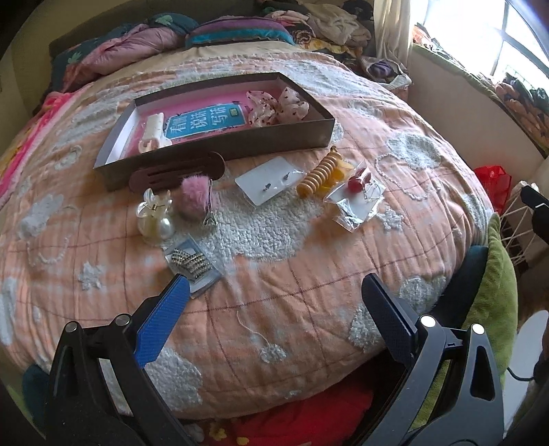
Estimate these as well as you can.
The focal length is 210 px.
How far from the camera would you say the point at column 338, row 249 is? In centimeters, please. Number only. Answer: 18.6
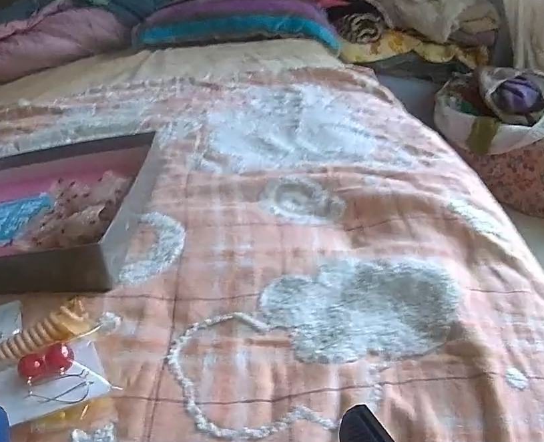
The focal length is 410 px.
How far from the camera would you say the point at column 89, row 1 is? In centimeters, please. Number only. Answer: 121.0
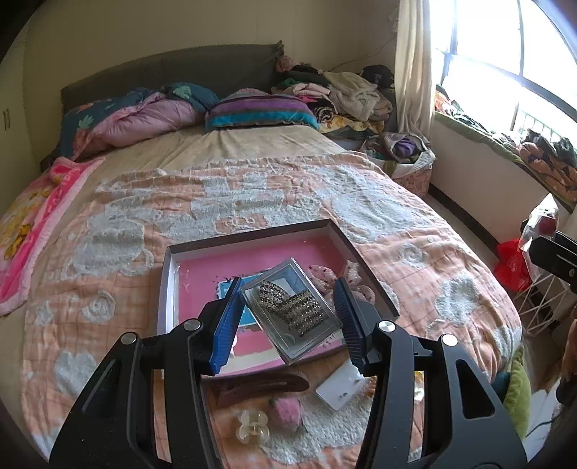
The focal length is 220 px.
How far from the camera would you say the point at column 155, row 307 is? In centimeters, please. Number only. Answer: 27.8
